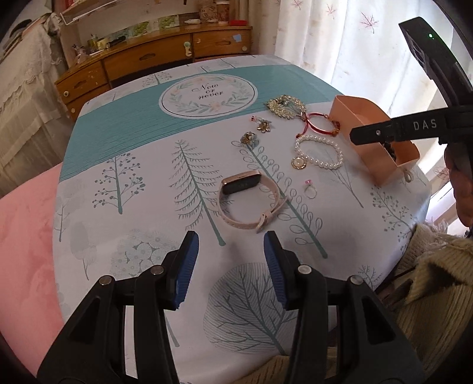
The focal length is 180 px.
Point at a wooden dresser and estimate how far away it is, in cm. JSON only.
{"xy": [129, 52], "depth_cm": 65.4}
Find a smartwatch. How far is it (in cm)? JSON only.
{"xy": [245, 180], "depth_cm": 19.6}
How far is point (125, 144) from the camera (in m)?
0.259
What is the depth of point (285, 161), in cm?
23.4
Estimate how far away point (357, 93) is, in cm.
41.7
